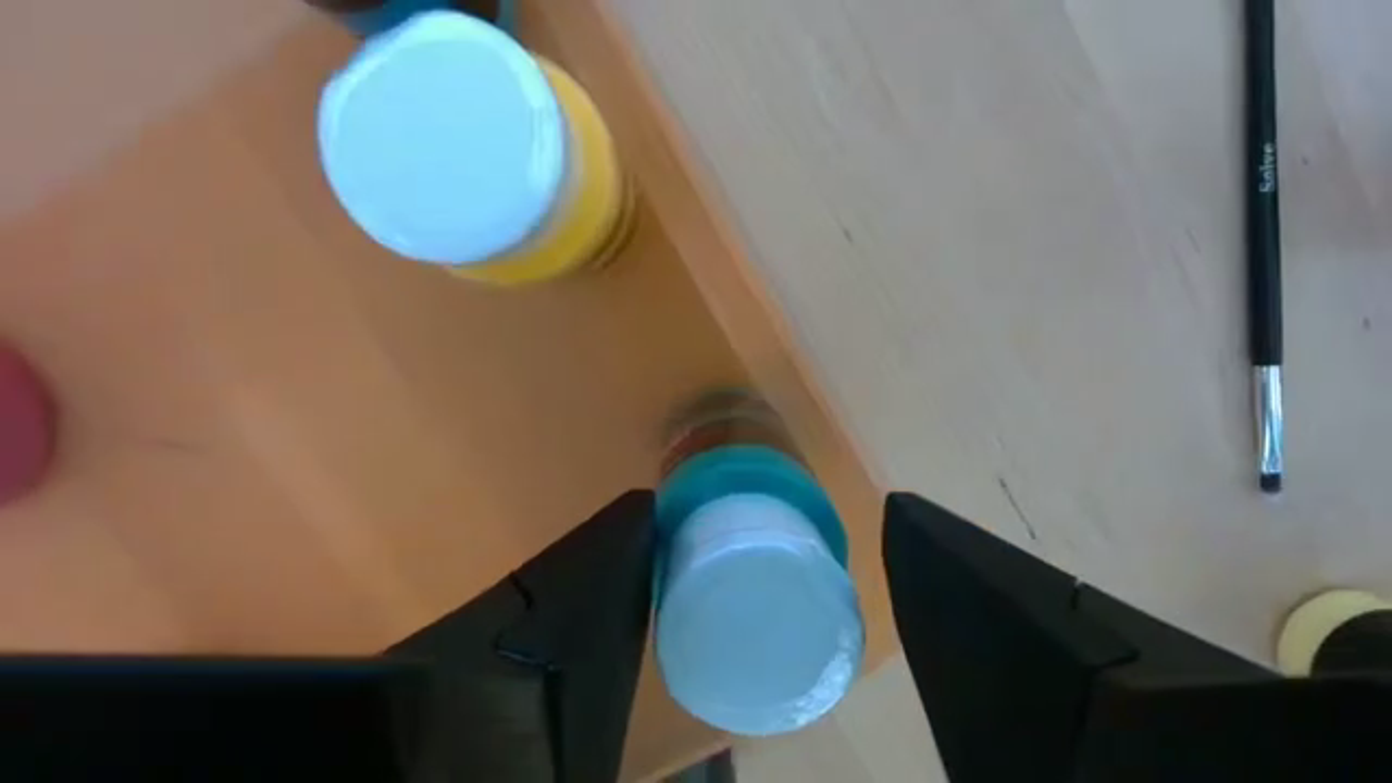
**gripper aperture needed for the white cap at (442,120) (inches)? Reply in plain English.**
The true width of the white cap at (442,120) is 1.0 in.

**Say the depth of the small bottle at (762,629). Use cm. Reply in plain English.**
In this image, the depth of the small bottle at (762,629) is roughly 8.7 cm.

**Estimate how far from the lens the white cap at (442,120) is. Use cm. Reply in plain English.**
Relative to the camera, the white cap at (442,120) sits at a depth of 7.5 cm.

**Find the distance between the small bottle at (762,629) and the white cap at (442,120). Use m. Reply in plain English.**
A straight line from the small bottle at (762,629) to the white cap at (442,120) would be 0.069 m long.

